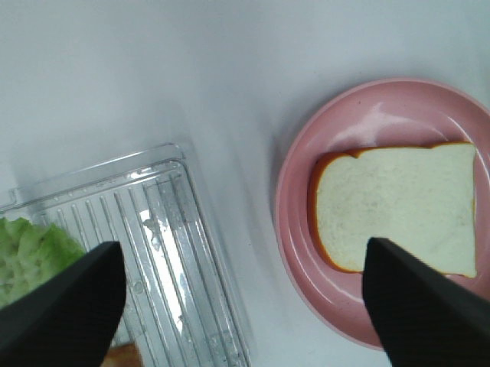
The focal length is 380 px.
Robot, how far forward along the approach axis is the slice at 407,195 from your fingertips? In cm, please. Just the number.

16.8

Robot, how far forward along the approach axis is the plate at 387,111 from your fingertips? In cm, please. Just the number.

20.6

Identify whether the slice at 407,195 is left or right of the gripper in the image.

right

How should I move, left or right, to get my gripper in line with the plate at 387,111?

right

